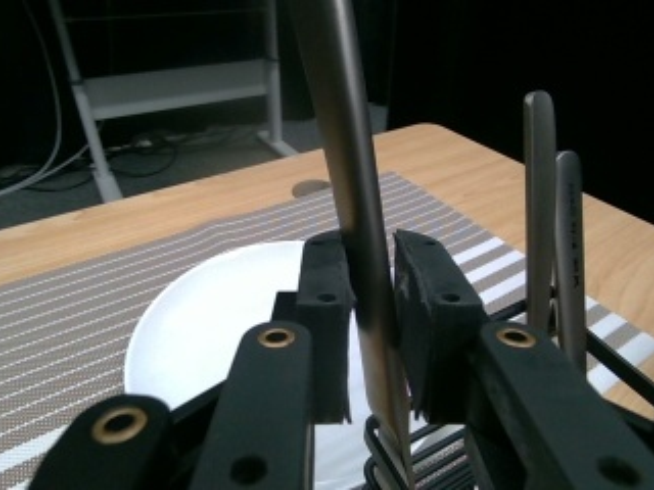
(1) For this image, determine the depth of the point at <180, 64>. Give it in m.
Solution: 1.802 meters
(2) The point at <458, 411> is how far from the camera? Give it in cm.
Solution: 8.0 centimeters
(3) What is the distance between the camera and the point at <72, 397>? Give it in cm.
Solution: 26.1 centimeters
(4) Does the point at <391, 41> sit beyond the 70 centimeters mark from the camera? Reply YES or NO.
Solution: YES
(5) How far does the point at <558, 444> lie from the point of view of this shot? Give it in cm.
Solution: 5.0 centimeters
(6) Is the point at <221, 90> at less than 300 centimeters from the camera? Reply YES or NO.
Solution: YES
